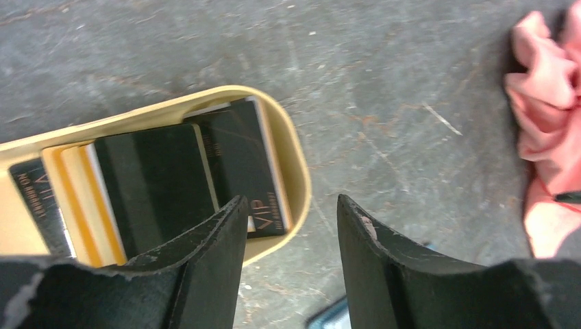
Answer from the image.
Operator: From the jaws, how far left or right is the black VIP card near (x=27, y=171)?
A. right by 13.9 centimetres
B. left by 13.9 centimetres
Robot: B.
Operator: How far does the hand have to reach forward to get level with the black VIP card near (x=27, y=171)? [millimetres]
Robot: 16 millimetres
